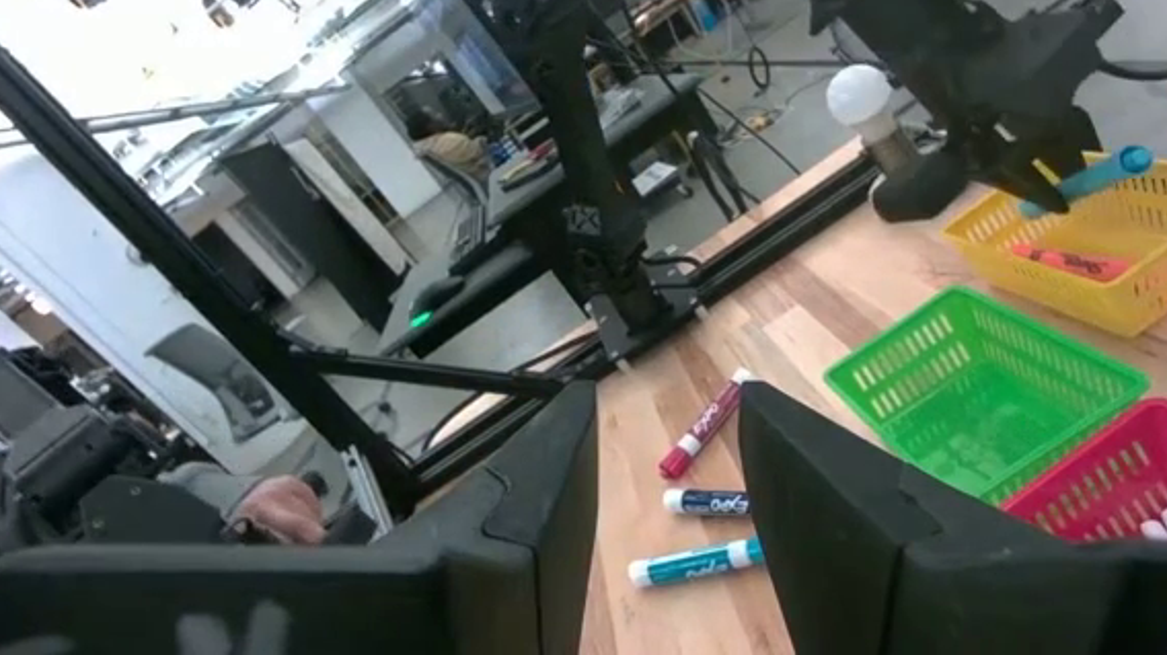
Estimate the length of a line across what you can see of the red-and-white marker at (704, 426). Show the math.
Actual size ≈ 11.9 cm
Opposite edges: (665, 475), (749, 374)
Apparent size = √((749 - 665)² + (475 - 374)²) = 131 px
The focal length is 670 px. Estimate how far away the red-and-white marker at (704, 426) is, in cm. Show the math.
Distance = focal length · actual size / apparent size = 670 · 11.9 / 131 = 60.9 cm
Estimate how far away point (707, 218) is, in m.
3.157
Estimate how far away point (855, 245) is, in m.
0.688
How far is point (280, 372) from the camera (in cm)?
72.3
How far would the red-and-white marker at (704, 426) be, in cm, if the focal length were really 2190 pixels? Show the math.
Distance = focal length · actual size / apparent size = 2190 · 11.9 / 131 = 198.9 cm
